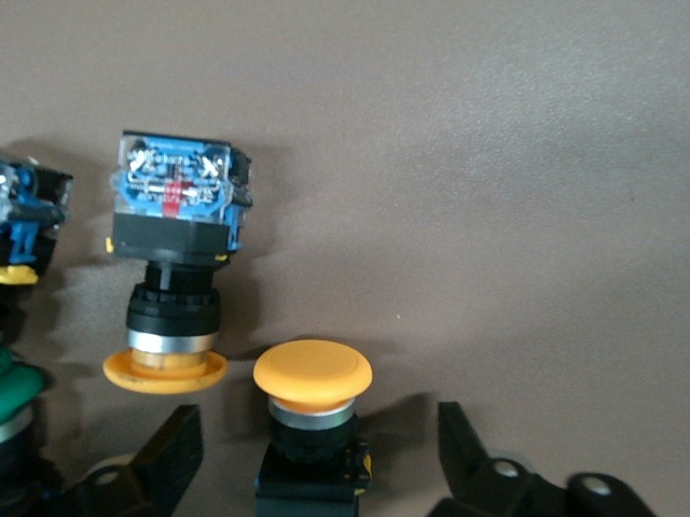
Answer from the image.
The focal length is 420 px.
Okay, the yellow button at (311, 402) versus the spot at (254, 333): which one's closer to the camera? yellow button at (311, 402)
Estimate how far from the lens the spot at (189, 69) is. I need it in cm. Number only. 14.7
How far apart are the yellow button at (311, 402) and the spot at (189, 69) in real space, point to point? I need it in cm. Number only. 12.2
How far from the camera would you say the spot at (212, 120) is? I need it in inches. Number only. 5.9
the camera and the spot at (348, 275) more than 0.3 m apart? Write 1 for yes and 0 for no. 0
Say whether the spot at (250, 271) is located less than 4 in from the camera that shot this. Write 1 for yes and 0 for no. 0
